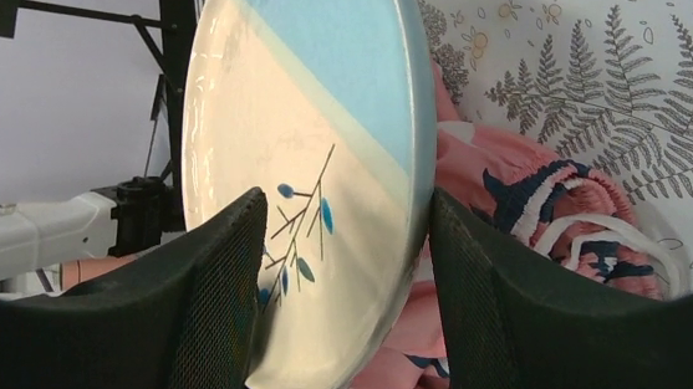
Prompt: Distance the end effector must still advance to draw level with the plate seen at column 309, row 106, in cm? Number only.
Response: 4.9

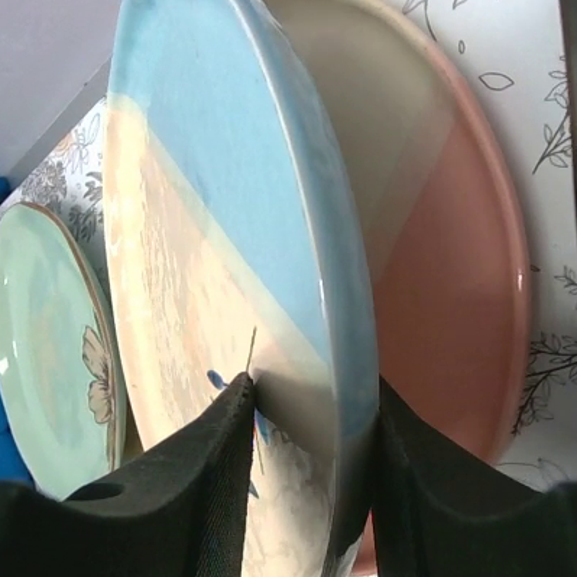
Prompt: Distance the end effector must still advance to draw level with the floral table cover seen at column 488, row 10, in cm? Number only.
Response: 7.5

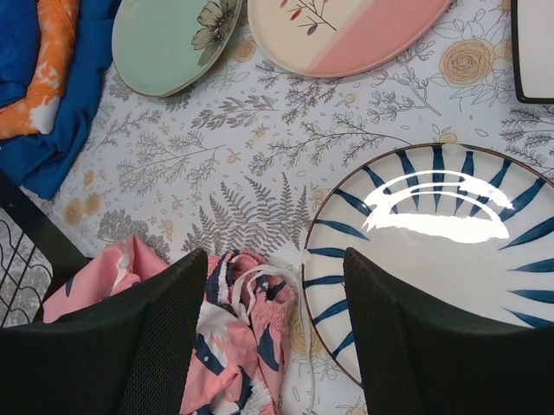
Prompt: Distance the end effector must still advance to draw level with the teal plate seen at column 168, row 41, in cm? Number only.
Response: 34.3

